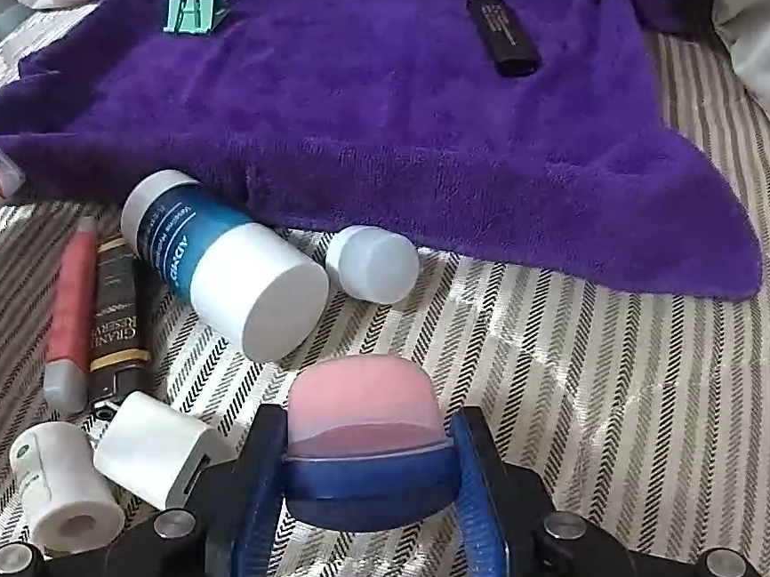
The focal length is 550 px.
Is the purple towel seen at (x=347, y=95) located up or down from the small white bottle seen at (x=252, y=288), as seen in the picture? Up.
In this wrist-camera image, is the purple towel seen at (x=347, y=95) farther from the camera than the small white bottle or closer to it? Farther.
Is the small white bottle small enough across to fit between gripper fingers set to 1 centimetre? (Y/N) N.
